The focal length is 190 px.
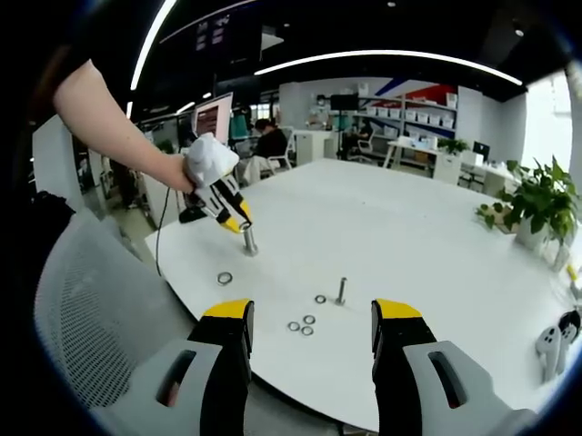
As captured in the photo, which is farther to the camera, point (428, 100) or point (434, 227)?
point (428, 100)

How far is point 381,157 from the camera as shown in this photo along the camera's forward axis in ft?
15.108

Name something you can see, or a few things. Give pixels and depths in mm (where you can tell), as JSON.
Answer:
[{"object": "table", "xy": [409, 235], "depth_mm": 465}, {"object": "stud", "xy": [250, 242], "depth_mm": 406}, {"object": "white glove", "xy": [202, 163], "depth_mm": 246}, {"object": "mesh chair", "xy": [82, 301]}]

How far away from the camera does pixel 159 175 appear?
0.834ft

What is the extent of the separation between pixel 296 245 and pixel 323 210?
19.6 cm

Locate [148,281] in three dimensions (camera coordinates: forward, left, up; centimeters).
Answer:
(27.9, 31.9, -13.3)

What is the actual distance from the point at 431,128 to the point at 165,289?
18.596ft

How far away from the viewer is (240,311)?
89 mm

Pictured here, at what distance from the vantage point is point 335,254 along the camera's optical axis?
1.362 feet

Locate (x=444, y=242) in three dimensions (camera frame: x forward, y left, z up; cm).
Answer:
(43.0, -38.7, -7.1)

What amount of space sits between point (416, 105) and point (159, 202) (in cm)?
587.2

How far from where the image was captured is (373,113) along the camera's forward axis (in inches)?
186.41

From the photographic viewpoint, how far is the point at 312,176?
93.4cm

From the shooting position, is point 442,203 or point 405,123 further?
point 405,123

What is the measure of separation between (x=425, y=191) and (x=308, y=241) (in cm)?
66.3

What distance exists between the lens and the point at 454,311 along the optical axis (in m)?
0.241

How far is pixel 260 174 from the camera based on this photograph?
233.0 centimetres

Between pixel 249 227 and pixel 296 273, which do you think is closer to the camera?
pixel 296 273
